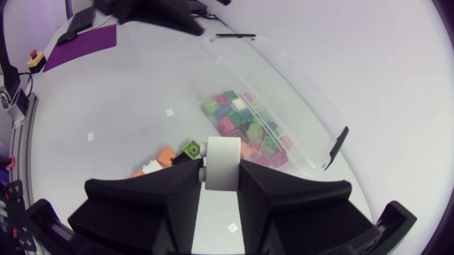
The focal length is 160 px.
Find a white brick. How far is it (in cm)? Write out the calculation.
Location: (221, 163)
Edge pixels: (219, 190), (220, 136)
Size in pixels = √((220 − 219)² + (190 − 136)²) = 54 px
Physical size ≈ 3.1 cm
Distance from the camera = focal length × physical size / size in pixels = 160 × 3.1 / 54 = 9.2 cm
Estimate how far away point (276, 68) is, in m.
0.344
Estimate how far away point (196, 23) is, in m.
0.125
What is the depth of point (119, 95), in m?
0.351
